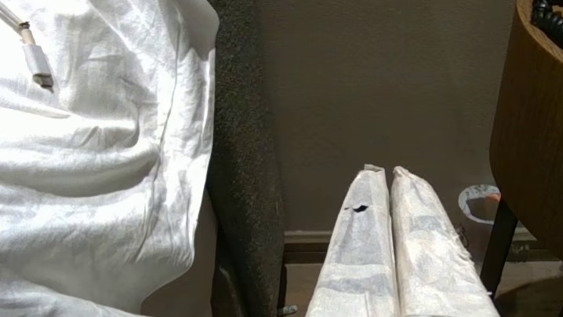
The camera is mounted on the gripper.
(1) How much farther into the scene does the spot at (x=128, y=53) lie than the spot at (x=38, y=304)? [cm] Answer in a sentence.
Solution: Compared with the spot at (x=38, y=304), the spot at (x=128, y=53) is farther from the lens by 15.7cm.
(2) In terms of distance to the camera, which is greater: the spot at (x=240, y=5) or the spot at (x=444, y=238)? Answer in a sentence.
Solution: Comparing the spot at (x=240, y=5) with the spot at (x=444, y=238), the object at greater depth is the spot at (x=240, y=5).
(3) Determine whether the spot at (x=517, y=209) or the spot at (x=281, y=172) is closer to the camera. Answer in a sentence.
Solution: Between the spot at (x=517, y=209) and the spot at (x=281, y=172), the one closer to the camera is the spot at (x=517, y=209).
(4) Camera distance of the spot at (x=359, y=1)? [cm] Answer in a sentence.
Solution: The distance from the camera to the spot at (x=359, y=1) is 68.6cm.
